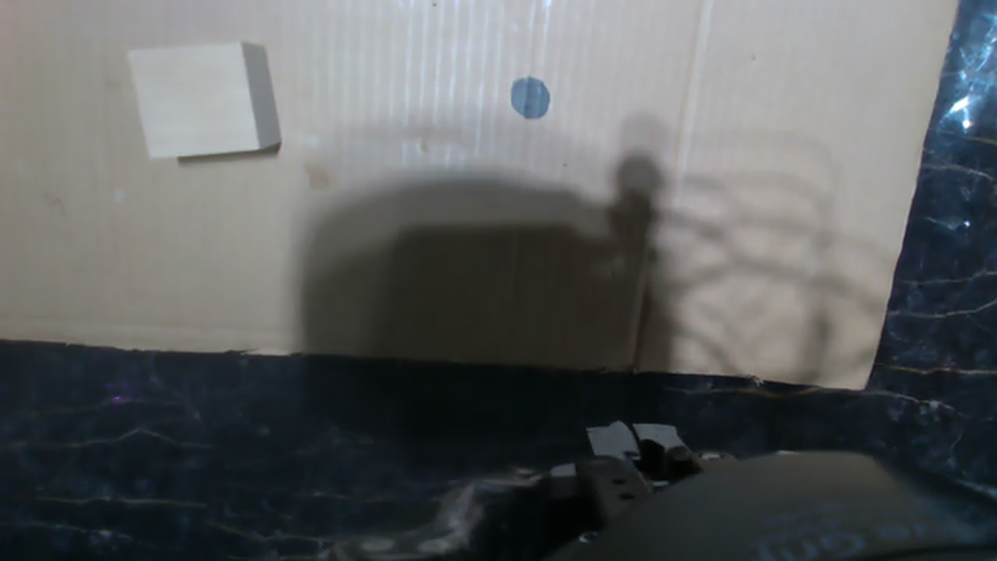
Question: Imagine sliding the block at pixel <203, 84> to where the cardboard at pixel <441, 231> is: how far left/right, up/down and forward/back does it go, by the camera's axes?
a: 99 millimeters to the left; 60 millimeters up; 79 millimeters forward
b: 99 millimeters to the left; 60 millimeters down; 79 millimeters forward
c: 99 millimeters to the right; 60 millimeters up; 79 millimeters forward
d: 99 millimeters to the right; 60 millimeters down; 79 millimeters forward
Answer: d

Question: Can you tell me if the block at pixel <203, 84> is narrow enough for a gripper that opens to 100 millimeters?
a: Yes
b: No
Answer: a

